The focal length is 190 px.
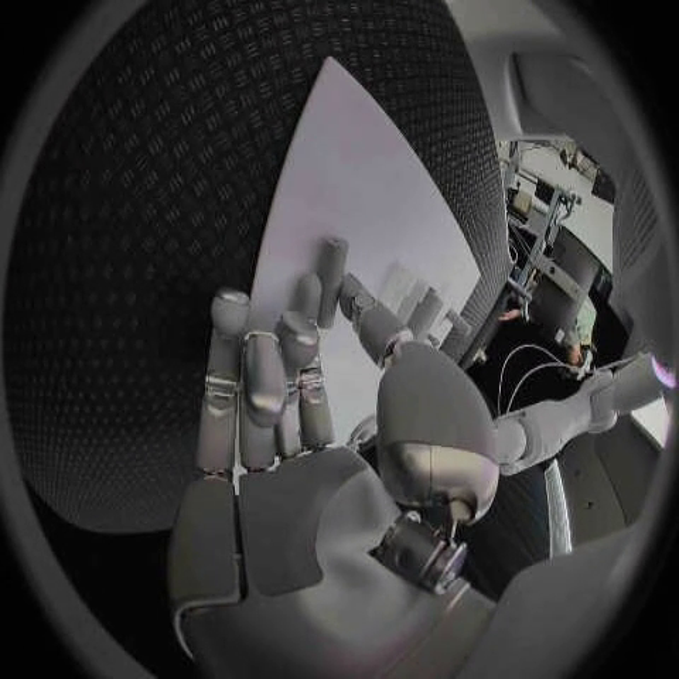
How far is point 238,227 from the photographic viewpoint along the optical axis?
86 millimetres

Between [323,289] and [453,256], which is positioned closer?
[323,289]

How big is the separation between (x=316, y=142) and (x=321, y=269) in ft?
0.202

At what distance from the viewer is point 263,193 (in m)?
0.083

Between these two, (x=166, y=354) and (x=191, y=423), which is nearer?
(x=166, y=354)

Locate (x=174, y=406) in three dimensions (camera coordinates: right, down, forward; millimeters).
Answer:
(-126, 43, 114)

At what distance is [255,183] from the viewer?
79 mm

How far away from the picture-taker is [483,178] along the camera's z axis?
0.163 metres

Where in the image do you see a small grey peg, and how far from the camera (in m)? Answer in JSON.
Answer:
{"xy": [328, 280], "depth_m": 0.117}

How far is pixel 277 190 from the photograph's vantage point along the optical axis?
0.082 metres

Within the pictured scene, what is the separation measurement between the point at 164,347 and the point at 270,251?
3.35 inches

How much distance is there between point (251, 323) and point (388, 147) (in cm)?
12.8

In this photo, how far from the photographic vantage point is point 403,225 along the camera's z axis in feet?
0.457

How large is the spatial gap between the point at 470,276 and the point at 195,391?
1.296 ft

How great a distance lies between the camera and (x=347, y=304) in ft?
0.403

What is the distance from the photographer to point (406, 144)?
0.329ft

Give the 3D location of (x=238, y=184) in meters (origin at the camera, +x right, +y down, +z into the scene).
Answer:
(-0.047, -0.061, 0.075)

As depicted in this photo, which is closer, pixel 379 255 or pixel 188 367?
pixel 188 367
